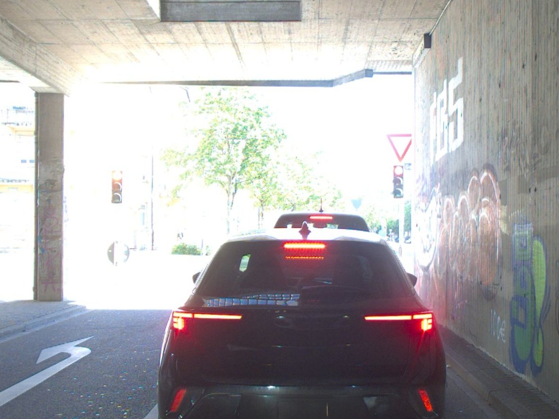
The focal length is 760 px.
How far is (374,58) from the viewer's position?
15.4 metres

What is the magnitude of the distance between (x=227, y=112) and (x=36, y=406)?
49.4 m

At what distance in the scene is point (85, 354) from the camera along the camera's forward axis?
9639 millimetres

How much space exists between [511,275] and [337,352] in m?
4.54

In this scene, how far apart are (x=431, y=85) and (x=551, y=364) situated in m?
7.61

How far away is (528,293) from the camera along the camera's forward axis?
7531mm

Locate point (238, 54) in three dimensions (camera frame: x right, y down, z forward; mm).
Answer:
(-779, -2879, 15060)

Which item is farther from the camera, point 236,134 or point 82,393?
point 236,134

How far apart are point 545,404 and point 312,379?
9.95 feet

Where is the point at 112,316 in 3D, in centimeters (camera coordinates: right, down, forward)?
(-301, 185, 1407)

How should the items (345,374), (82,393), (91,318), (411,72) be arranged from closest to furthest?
(345,374) < (82,393) < (91,318) < (411,72)

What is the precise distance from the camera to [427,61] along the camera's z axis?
1427cm

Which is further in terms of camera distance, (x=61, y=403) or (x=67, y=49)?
(x=67, y=49)

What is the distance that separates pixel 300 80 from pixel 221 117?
36.4 m

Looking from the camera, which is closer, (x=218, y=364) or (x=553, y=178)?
(x=218, y=364)

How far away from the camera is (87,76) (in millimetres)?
17075

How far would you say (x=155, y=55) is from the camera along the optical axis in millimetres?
15177

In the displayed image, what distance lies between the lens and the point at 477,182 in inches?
389

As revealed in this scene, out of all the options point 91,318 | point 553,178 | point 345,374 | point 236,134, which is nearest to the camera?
point 345,374

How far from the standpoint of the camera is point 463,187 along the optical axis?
35.2ft

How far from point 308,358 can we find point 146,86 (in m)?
14.3

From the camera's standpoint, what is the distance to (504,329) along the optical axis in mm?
8371

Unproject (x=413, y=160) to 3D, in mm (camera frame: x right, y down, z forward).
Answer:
(2798, -993, 15798)
